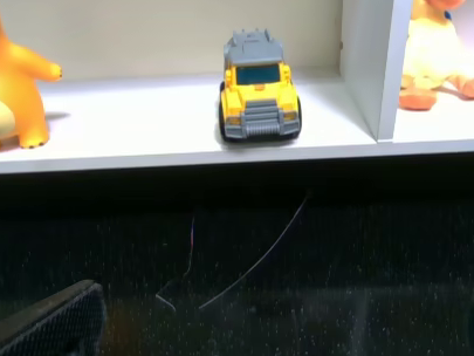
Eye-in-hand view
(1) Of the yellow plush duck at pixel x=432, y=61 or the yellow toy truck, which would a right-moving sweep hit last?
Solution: the yellow plush duck
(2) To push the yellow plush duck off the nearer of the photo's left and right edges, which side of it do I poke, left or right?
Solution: left
